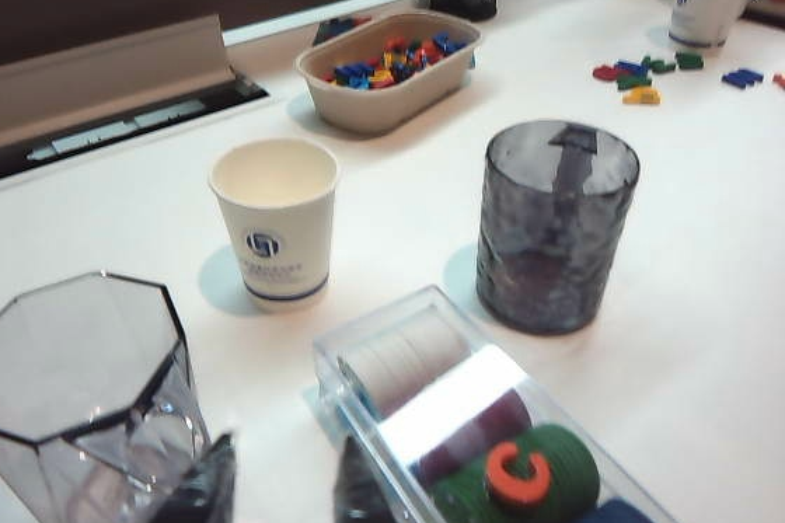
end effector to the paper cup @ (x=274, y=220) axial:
219 mm
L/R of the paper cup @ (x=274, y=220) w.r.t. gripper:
left
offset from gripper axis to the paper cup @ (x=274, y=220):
31 mm left and 87 mm down
